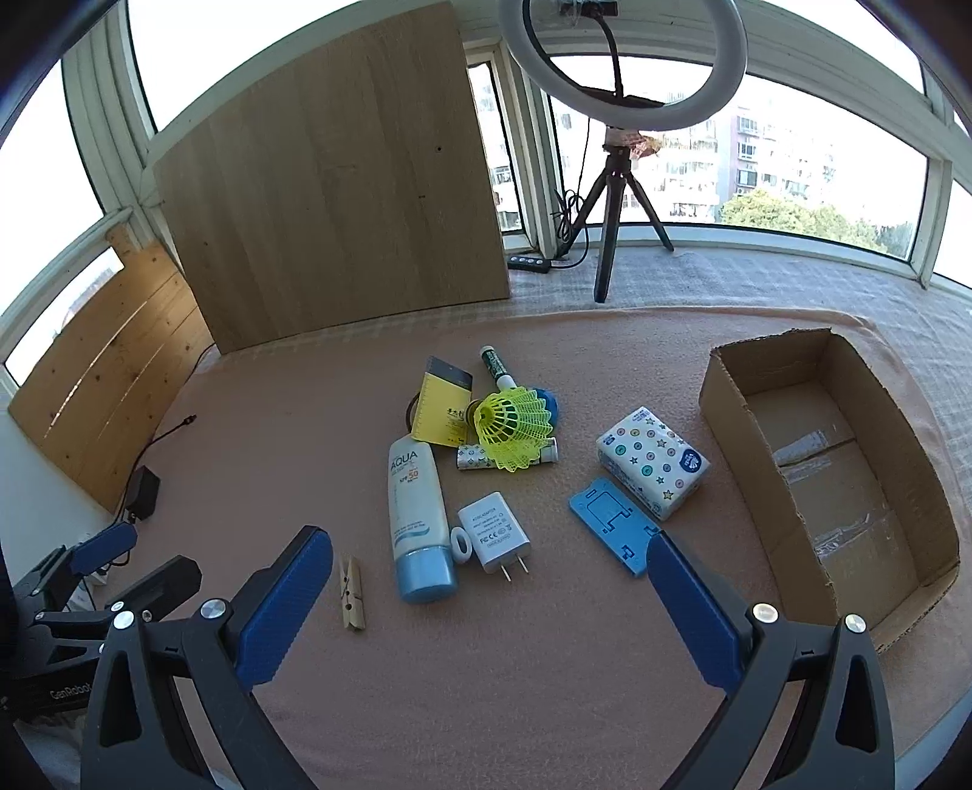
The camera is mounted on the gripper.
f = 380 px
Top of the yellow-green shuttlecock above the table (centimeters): 5
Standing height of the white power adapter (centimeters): 2
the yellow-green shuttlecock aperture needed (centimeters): 6
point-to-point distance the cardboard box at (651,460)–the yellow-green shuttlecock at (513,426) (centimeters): 11
